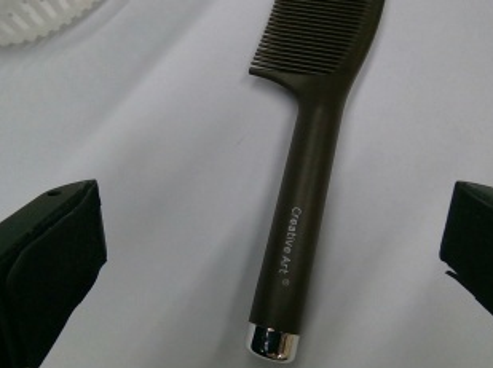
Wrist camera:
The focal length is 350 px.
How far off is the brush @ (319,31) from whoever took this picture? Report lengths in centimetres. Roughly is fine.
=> Somewhere near 16 cm.
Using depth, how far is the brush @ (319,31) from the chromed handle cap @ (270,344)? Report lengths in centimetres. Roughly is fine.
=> Roughly 14 cm.
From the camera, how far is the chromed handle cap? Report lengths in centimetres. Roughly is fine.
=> The camera is 12 cm from the chromed handle cap.
